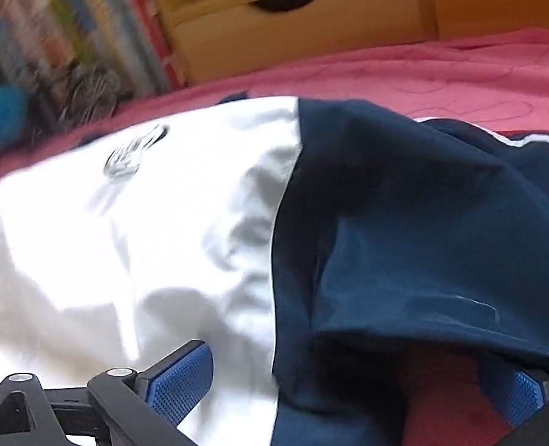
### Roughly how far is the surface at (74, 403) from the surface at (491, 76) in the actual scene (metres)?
0.287m.

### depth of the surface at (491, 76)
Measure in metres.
0.262m.

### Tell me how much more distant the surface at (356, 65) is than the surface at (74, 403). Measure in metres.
0.246m.

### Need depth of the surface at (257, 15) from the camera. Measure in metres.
0.387m.

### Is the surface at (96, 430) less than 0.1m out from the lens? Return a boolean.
True

